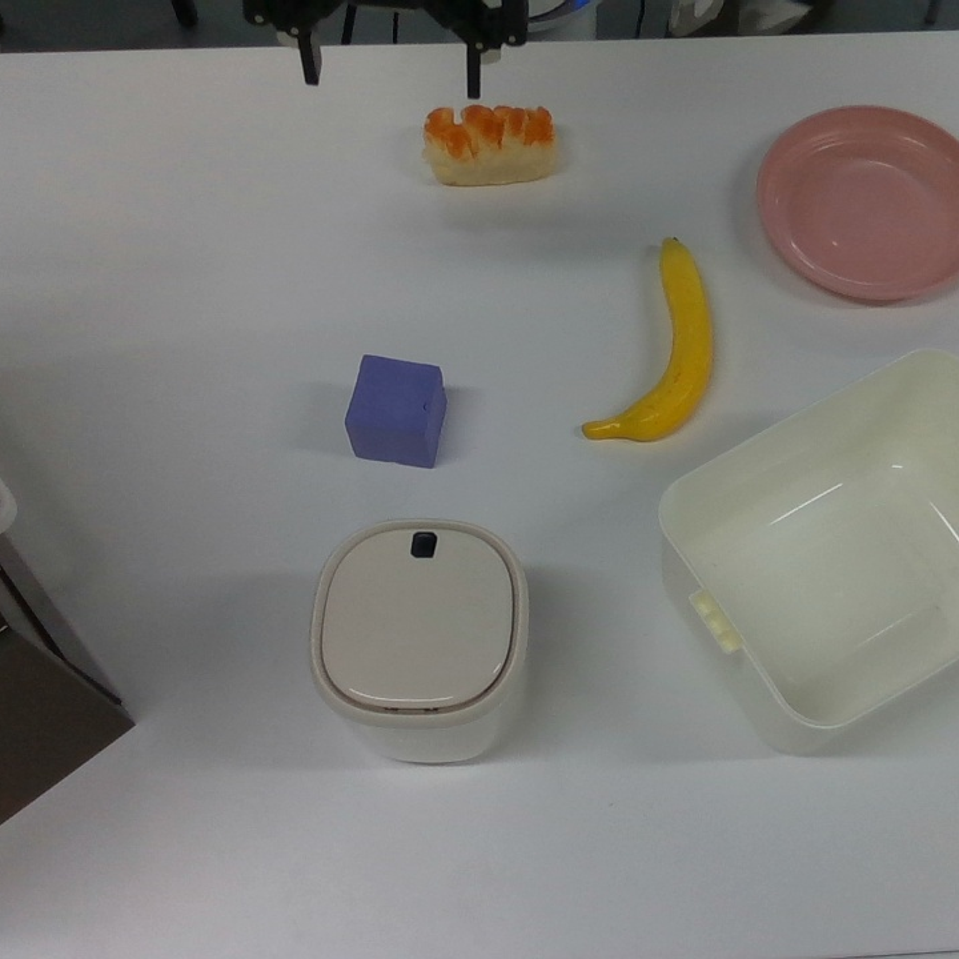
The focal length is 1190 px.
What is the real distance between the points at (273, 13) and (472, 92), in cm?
11.5
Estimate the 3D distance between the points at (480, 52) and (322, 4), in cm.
8.9
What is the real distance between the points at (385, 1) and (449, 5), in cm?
3.5
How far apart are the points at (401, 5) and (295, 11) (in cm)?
5.7
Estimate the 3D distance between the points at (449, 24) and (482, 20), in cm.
2.6
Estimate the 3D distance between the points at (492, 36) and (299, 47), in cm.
10.7
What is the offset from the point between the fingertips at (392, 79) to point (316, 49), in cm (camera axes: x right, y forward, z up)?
-4.1, -1.3, 1.2
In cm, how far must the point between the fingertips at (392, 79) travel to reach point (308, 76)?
4.8
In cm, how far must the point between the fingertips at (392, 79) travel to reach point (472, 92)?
4.8
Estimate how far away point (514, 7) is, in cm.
62.9
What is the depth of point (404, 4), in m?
0.629
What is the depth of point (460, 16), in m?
0.630
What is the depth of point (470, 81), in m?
0.679
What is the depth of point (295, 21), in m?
0.639
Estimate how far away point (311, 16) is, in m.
0.635
